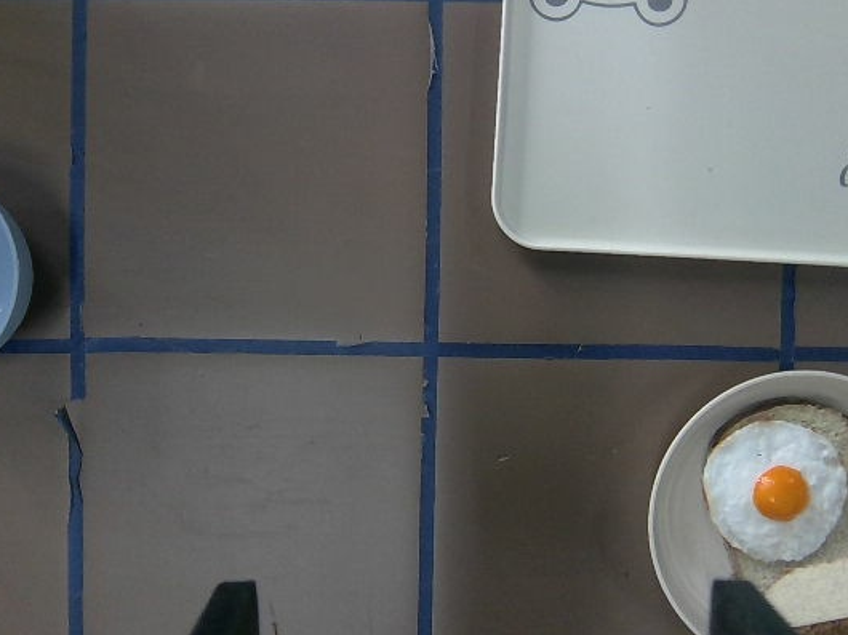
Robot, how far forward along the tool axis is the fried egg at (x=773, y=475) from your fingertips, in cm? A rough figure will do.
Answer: approximately 31 cm
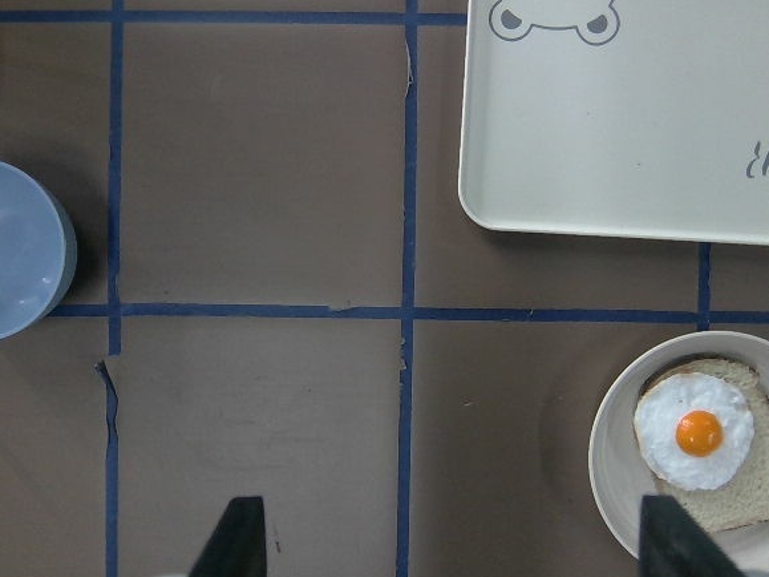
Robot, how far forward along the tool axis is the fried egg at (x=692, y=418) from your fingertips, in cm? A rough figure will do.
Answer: approximately 31 cm
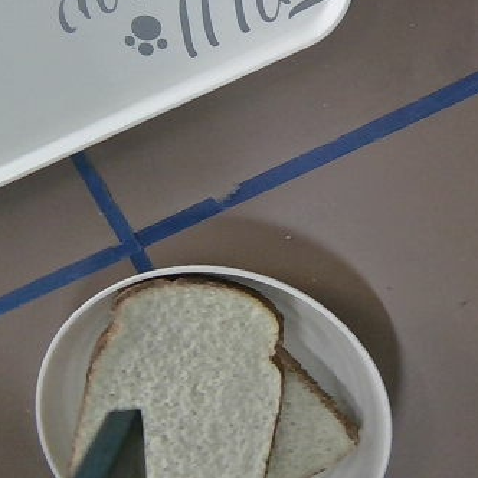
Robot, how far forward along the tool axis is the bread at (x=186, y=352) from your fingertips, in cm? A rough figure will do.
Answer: approximately 18 cm
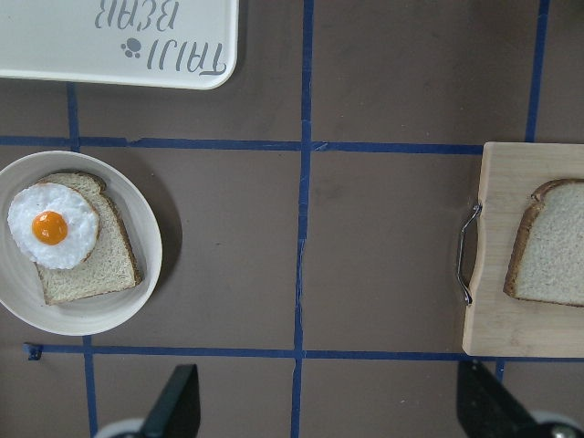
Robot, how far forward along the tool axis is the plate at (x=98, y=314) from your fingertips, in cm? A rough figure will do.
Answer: approximately 30 cm
